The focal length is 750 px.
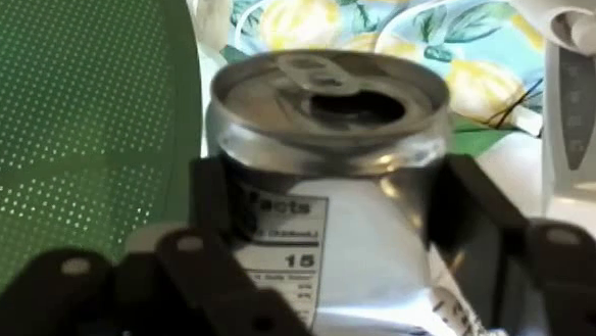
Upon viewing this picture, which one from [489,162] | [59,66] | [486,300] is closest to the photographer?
[486,300]

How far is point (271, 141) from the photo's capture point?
157 millimetres

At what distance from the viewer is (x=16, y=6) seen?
28.6 cm

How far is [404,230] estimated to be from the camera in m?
0.168

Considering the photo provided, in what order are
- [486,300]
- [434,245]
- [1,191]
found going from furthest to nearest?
[1,191] → [434,245] → [486,300]

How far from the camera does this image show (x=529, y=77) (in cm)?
66.8

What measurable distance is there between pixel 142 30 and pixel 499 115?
477 millimetres

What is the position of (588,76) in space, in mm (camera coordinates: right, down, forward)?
(148, -48, 406)

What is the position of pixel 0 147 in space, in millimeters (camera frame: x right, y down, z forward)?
(-108, -7, 261)

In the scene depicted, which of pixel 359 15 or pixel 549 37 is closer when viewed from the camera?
pixel 549 37

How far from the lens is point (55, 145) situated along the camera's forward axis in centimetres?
26.8

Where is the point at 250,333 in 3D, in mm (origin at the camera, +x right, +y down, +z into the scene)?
(-6, 21, 96)

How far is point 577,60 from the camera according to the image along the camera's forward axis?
419 mm

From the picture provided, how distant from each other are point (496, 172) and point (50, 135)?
0.548 m

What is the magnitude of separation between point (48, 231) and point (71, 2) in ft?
0.322

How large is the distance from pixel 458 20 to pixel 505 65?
0.208 ft

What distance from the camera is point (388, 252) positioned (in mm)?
170

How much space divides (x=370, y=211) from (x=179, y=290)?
62mm

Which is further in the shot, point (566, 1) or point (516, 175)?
point (516, 175)

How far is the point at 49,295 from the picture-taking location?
0.352ft

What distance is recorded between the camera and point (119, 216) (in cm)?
26.7

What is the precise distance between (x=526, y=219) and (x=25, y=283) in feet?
0.286

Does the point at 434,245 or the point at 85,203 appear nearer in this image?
the point at 434,245
